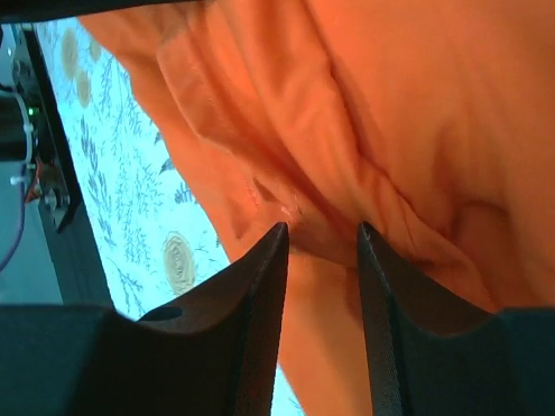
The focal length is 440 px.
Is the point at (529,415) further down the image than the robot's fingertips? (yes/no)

Yes

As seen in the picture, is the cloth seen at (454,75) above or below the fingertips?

Above

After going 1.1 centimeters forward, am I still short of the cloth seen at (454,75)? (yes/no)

Yes

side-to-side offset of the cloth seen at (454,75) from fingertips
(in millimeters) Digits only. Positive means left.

-38

